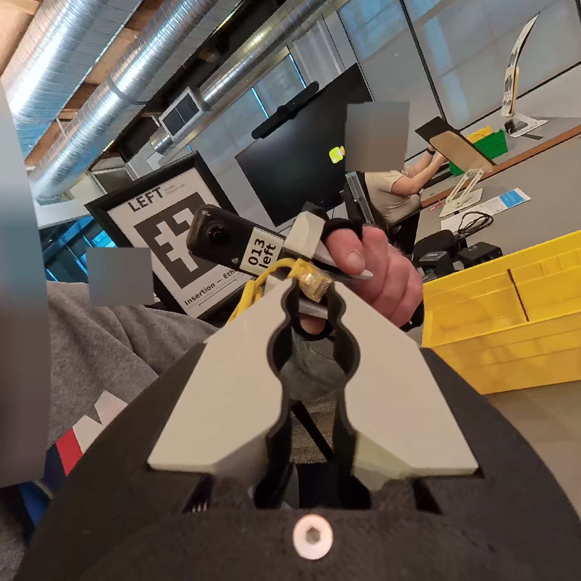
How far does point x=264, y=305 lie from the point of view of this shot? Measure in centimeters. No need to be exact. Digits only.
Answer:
11
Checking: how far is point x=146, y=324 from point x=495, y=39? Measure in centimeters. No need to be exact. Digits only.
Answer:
522
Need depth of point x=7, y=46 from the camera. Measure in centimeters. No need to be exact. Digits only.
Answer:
337
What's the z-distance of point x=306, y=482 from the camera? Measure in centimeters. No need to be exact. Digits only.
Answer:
48
